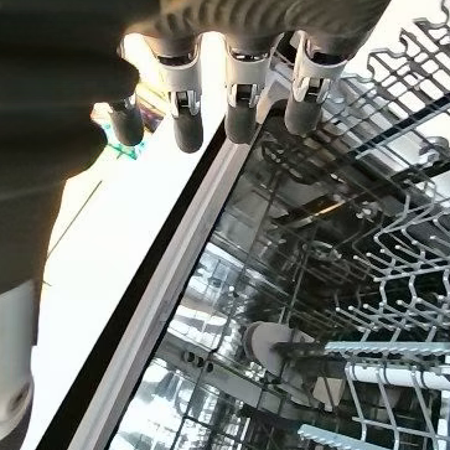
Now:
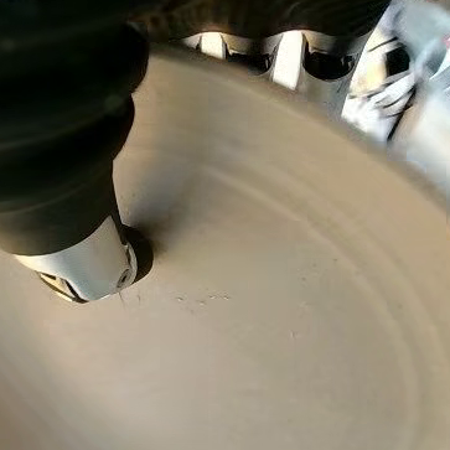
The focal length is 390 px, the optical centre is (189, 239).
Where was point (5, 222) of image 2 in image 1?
on the gripper
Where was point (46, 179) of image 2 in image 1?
on the gripper
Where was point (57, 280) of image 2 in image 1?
on the gripper
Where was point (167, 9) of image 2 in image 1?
on the gripper
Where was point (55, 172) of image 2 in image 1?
on the gripper
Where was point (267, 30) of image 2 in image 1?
on the gripper
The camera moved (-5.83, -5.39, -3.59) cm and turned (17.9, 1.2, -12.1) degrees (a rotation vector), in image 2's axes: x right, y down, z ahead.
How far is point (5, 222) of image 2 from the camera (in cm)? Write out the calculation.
In image 1: it moves with the camera, so can't triangulate
Depth ≈ 7.7 cm
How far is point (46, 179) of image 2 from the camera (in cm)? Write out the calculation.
In image 1: it moves with the camera, so can't triangulate
Depth ≈ 6.7 cm
